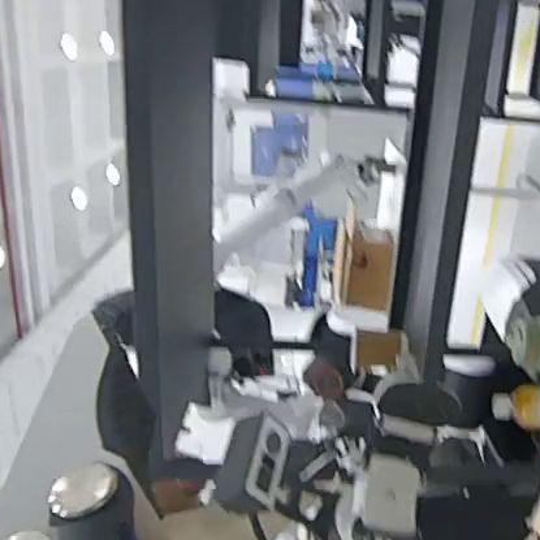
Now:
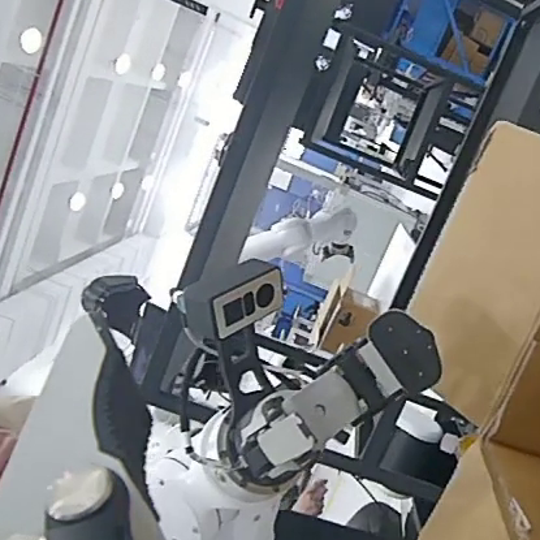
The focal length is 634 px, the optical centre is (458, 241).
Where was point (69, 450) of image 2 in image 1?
on the gripper
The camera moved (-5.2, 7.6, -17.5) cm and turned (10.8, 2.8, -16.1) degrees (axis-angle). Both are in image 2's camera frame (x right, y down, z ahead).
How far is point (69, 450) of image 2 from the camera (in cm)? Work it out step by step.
In image 1: it moves with the camera, so can't triangulate
Depth by eye: about 8.8 cm
